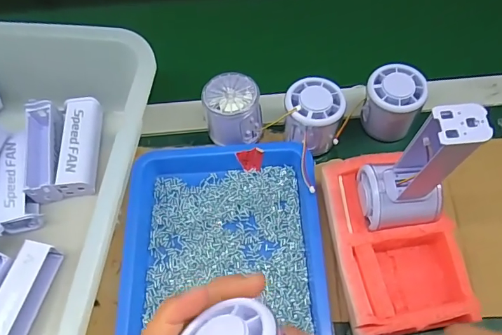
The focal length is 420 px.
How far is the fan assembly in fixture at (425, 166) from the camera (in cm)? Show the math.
Endpoints: (364, 216), (487, 114)
Actual span ≈ 11.9 cm
Span in pixels = √((487 - 364)² + (216 - 114)²) = 160 px
Depth = focal length · actual span / span in pixels = 420 · 11.9 / 160 = 31.2 cm
